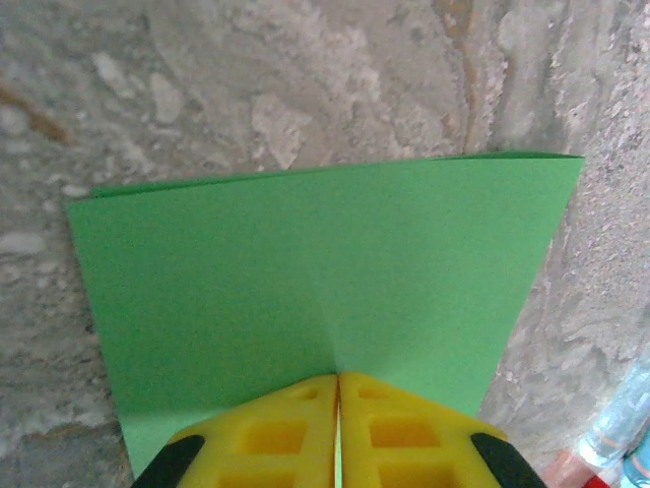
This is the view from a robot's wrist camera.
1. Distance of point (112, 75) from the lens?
Around 44 millimeters.
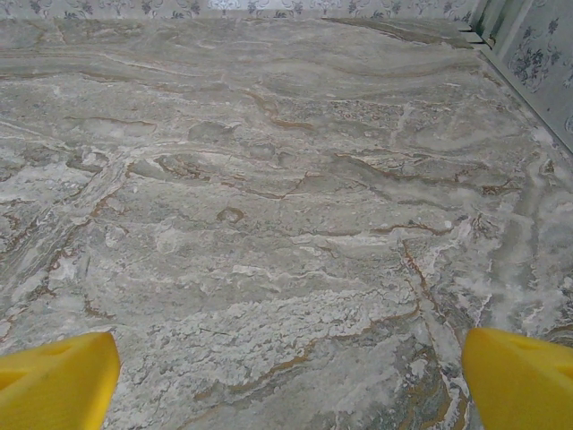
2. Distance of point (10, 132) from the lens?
Around 238 millimeters.
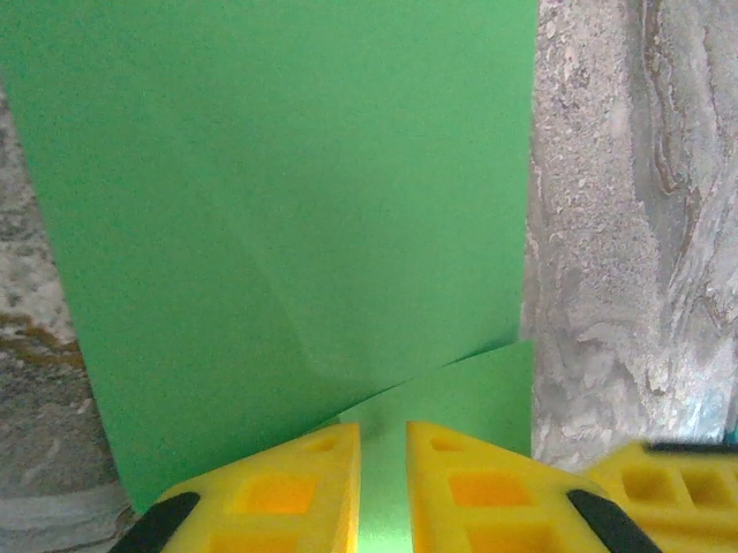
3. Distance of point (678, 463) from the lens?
Around 108 millimeters.
